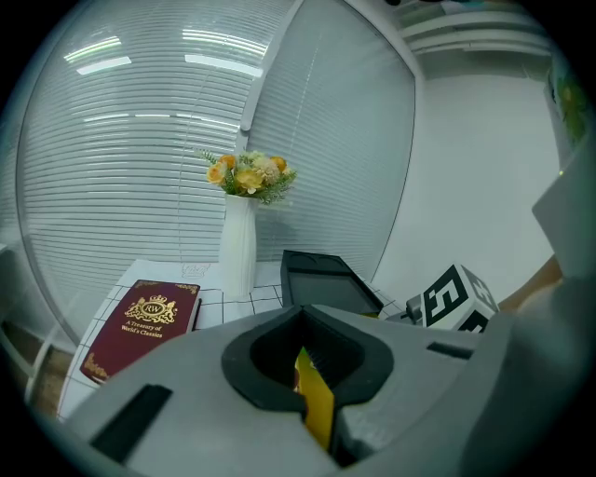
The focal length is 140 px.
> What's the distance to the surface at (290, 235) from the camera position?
570 millimetres
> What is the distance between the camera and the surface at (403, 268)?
872 millimetres
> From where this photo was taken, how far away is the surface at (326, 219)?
632 millimetres
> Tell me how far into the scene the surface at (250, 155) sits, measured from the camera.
261 millimetres
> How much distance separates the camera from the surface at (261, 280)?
396 millimetres
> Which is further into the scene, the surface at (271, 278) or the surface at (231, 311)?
the surface at (271, 278)
